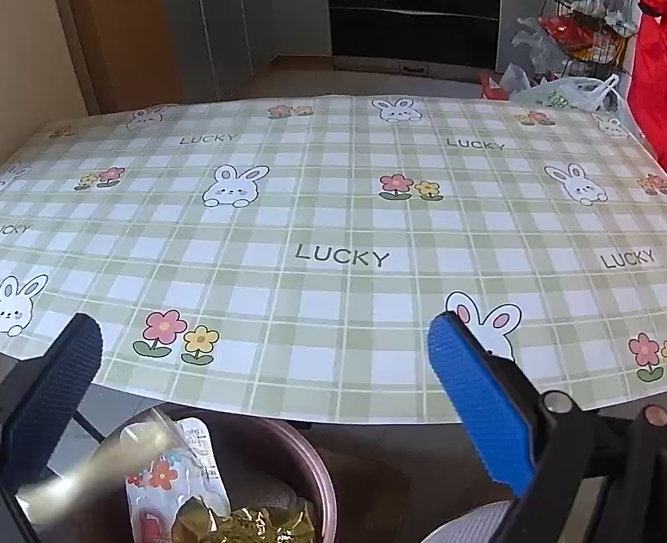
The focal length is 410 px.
Operator: Answer this for the image: the surface at (310, 6) closer to the camera than the surface at (391, 111)? Write 1 for yes and 0 for no.
Robot: 0
Operator: Along the viewing direction, how far away is the surface at (496, 10)? Answer in a sentence.
Robot: It's 163.3 cm away.
Operator: Under 270 cm from the camera, the surface at (269, 64)? Write 1 for yes and 0 for no.
Robot: 1
Operator: Determine whether the surface at (381, 414) is positioned at a distance of less than 20 cm from the camera. Write 1 for yes and 0 for no.
Robot: 0
Operator: What is the distance between the camera and the surface at (462, 130)? Answer in a sentence.
Robot: The camera is 59.6 cm from the surface at (462, 130).
Operator: Are the camera and the surface at (109, 143) more than 100 cm apart? Write 1 for yes and 0 for no.
Robot: 0
Operator: How far do you reckon the surface at (109, 143) is from the surface at (496, 10)? Tell me briefly.
Robot: Straight line: 193.0 cm.
